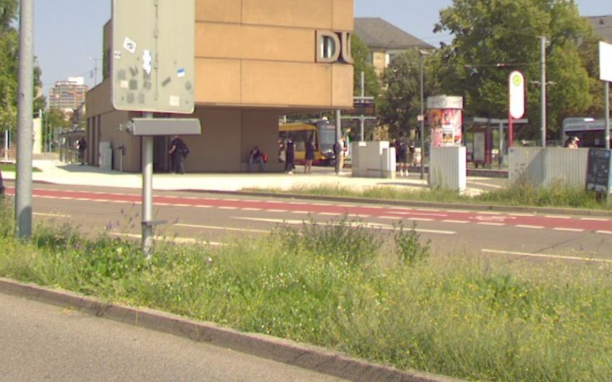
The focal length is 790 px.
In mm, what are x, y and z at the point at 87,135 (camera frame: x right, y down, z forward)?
(-14008, -3462, 50119)

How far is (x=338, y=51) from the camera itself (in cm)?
3359

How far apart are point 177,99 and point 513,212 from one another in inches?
397

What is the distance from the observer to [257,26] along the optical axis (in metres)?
32.2

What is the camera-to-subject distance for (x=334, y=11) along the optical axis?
3344 cm

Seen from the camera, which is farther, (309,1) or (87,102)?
(87,102)

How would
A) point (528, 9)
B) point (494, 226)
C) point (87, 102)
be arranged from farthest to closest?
point (528, 9) → point (87, 102) → point (494, 226)

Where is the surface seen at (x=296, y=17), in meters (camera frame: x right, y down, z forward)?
(-0.45, -7.09, 32.68)

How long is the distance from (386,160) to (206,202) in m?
11.8

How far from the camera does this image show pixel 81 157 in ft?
152

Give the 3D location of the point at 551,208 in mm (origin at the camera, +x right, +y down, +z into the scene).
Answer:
(4993, 328, 16435)

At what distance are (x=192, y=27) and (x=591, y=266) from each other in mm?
5499

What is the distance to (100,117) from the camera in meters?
42.8

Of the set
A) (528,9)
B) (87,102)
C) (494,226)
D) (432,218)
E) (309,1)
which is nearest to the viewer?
(494,226)

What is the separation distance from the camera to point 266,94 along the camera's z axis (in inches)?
1279

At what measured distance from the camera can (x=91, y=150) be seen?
47.3 meters

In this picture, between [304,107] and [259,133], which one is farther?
[259,133]

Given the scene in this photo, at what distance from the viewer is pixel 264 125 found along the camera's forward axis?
36.7 metres

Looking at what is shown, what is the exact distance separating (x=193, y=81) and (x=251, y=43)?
78.5 feet

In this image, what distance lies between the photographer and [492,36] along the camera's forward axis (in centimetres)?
7933

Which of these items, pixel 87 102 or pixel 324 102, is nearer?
pixel 324 102

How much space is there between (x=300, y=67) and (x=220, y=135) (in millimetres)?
5057

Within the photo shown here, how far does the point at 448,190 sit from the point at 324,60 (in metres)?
15.0
